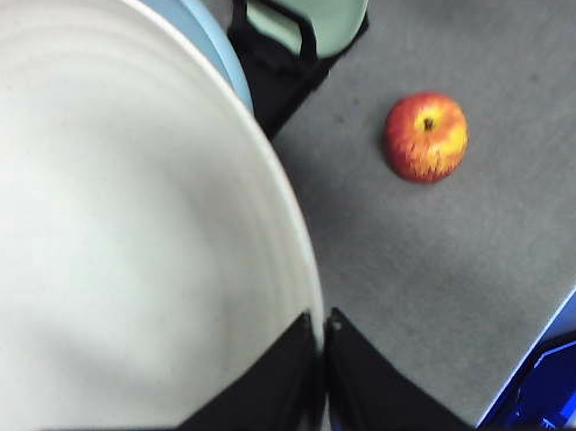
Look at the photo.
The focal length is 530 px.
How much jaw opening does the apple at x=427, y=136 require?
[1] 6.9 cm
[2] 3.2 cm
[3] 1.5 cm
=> 1
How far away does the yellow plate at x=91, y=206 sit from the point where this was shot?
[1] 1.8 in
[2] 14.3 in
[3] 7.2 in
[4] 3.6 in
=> 3
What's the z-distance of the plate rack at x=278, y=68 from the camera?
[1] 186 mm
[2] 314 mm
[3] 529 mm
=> 3
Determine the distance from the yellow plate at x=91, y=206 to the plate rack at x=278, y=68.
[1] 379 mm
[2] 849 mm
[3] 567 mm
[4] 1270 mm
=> 1
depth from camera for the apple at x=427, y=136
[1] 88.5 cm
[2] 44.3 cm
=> 2
